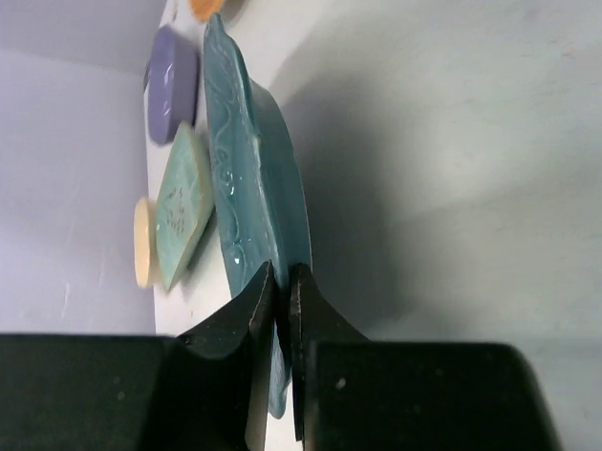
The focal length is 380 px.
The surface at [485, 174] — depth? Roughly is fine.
14 cm

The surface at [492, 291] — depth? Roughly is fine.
14 cm

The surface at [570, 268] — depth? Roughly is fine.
12 cm

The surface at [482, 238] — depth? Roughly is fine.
14 cm

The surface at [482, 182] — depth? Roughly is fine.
14 cm

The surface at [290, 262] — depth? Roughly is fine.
13 cm

